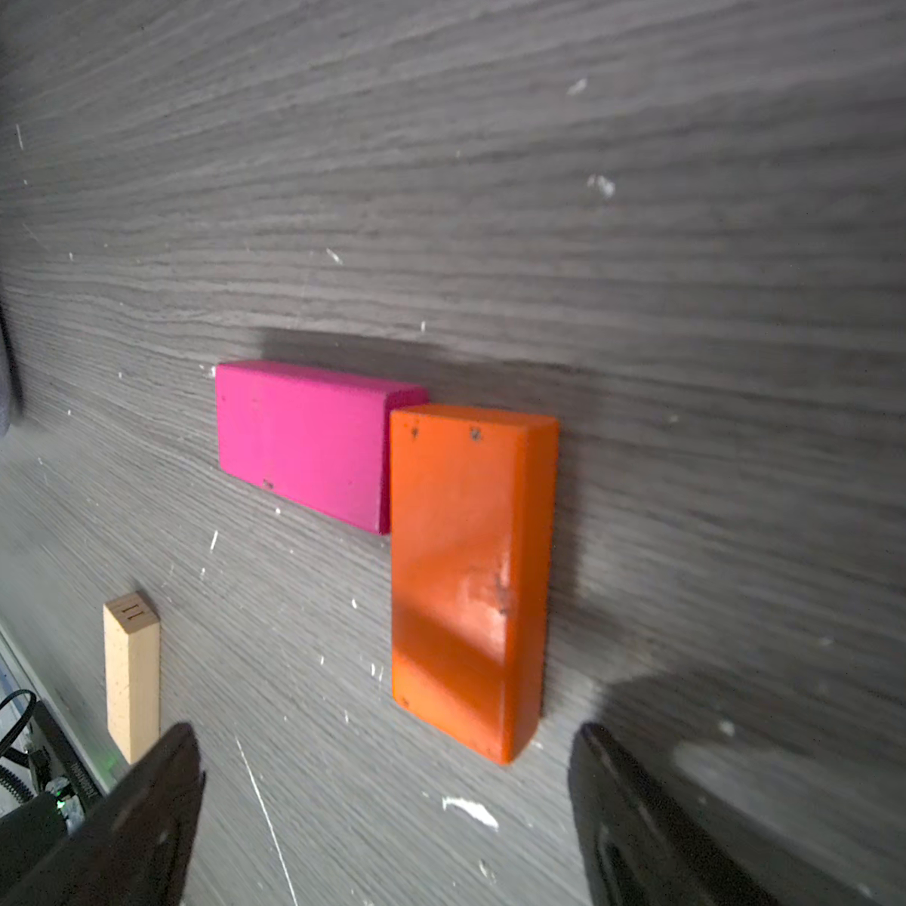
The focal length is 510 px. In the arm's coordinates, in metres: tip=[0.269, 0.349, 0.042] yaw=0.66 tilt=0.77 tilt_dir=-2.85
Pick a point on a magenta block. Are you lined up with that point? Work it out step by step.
Magenta block: pixel (308, 442)
Spot straight below the gripper: (433, 715)
Gap right in the picture ≈ -0.035 m
Gap up in the picture ≈ 0.049 m
Picture right, in the arm's axes = (cos(yaw), sin(yaw)) = (cos(0.66), sin(0.66)) = (0.790, 0.613)
Picture up, in the arm's axes = (-sin(yaw), cos(yaw)) = (-0.613, 0.790)
Move = gap right × picture right + gap up × picture up = -0.035 × (0.790, 0.613) + 0.049 × (-0.613, 0.790) = (-0.058, 0.017) m
Target = tip + move = (0.269, 0.349) + (-0.058, 0.017) = (0.211, 0.366) m
Distance to move = √((-0.058)² + 0.017²) = 0.060 m
Lined up (within 0.02 m)? 0.060 ≥ 0.02, so no
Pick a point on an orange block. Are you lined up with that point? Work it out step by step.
Orange block: pixel (469, 580)
Spot straight below the gripper: (433, 715)
Gap right in the picture ≈ 0.008 m
Gap up in the picture ≈ 0.029 m
Picture right, in the arm's axes = (cos(yaw), sin(yaw)) = (cos(0.66), sin(0.66)) = (0.790, 0.613)
Picture up, in the arm's axes = (-sin(yaw), cos(yaw)) = (-0.613, 0.790)
Move = gap right × picture right + gap up × picture up = 0.008 × (0.790, 0.613) + 0.029 × (-0.613, 0.790) = (-0.011, 0.028) m
Target = tip + move = (0.269, 0.349) + (-0.011, 0.028) = (0.258, 0.377) m
Distance to move = √((-0.011)² + 0.028²) = 0.030 m
Lined up (within 0.02 m)? 0.030 ≥ 0.02, so no
